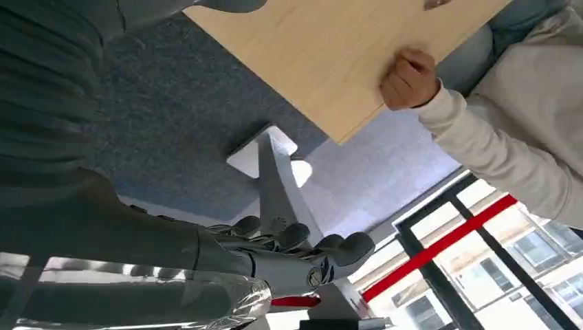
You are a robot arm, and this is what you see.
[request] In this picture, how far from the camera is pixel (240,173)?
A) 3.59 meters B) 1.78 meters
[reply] B
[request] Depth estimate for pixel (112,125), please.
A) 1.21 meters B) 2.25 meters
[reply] A
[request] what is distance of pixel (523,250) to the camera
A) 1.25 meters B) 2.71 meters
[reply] B
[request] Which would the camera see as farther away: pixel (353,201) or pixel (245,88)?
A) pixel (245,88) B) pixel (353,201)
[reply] B
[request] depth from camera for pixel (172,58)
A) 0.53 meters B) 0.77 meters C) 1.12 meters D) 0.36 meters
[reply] C
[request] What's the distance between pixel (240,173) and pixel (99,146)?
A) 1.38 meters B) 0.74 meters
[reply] B
